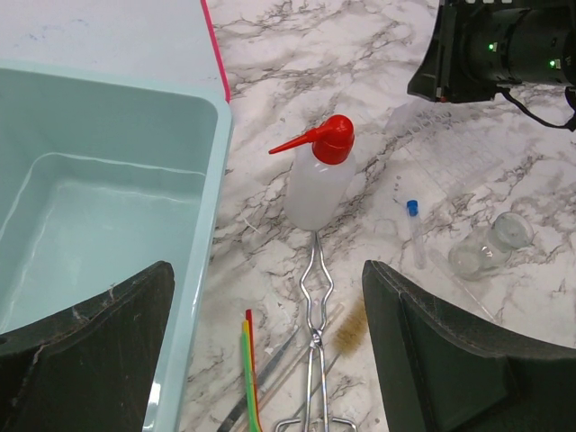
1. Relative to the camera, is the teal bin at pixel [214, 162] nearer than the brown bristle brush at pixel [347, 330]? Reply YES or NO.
YES
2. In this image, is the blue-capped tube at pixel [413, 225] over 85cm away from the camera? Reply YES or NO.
NO
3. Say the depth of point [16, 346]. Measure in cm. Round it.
7cm, roughly.
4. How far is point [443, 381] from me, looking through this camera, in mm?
Looks like 77mm.
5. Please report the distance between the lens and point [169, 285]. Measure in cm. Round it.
14cm.
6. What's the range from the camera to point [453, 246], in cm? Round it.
Close to 45cm.
